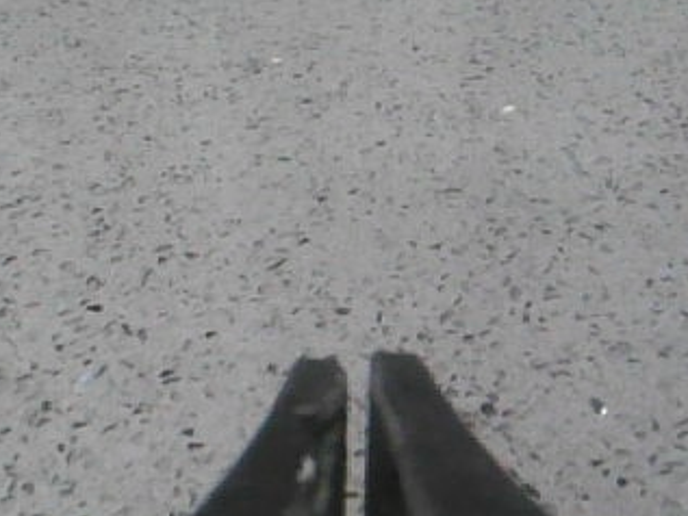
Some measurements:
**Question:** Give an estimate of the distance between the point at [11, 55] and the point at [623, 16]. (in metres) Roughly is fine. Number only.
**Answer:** 0.17

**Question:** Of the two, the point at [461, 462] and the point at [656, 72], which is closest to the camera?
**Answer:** point at [461, 462]

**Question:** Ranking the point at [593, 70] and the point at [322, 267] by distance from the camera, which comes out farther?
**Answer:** point at [593, 70]

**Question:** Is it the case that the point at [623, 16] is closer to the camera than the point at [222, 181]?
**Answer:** No

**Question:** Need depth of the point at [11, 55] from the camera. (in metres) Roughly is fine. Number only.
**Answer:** 0.28

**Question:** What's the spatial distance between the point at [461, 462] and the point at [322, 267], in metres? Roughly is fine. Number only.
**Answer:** 0.12

